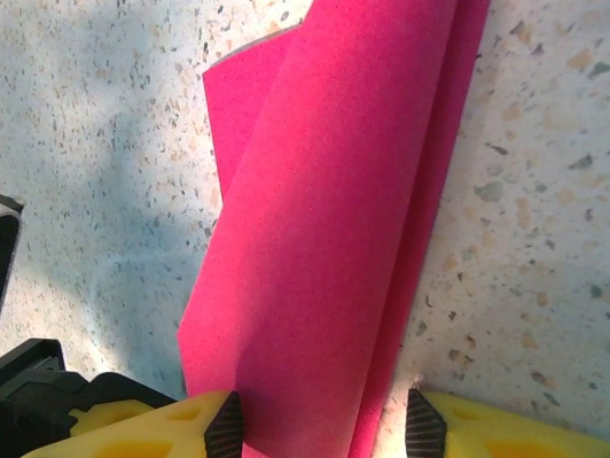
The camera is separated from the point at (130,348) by 182 mm.
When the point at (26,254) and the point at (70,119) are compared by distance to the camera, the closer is the point at (70,119).
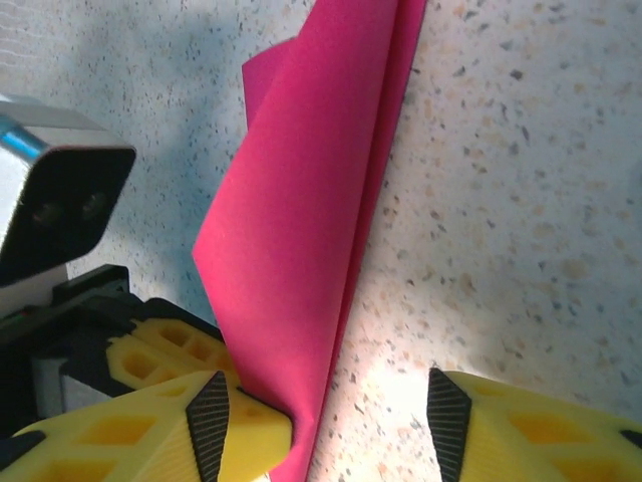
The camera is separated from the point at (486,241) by 98 mm.
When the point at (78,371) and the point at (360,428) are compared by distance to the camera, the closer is the point at (78,371).
